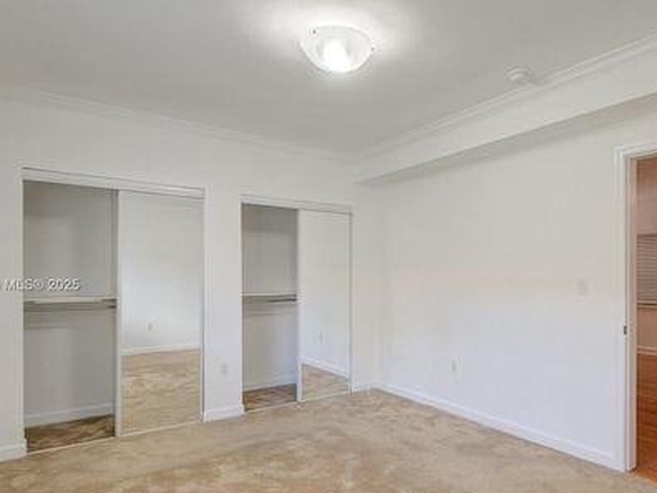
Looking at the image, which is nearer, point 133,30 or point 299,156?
point 133,30

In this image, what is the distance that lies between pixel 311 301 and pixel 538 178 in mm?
2623

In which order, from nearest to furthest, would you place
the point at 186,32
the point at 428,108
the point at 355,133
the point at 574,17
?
the point at 574,17, the point at 186,32, the point at 428,108, the point at 355,133

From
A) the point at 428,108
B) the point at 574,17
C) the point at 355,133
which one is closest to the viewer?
the point at 574,17

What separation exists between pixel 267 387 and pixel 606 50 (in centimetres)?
445

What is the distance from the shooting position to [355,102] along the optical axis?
3.58 metres

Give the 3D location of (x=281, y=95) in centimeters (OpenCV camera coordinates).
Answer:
(-31, -108, 354)

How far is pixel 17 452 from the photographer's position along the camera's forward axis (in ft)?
11.6

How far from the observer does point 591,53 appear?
260 cm

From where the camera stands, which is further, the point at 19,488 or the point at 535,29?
the point at 19,488

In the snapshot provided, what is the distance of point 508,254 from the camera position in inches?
144

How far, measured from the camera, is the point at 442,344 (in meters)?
4.32

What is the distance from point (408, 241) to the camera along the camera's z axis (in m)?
4.85

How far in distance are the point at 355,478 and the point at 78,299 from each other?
2.88m

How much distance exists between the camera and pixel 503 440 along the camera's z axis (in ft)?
10.9

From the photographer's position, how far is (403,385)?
478cm

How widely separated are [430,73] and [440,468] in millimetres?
2624

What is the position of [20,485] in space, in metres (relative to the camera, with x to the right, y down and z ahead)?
(-1.87, 1.50, 3.04)

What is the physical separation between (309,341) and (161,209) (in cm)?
192

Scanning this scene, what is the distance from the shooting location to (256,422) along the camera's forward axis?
410 centimetres

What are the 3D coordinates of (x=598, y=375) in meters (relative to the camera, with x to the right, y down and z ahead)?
(1.90, 0.91, 2.89)

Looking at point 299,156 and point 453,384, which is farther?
point 299,156

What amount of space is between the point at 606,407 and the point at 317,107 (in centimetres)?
308
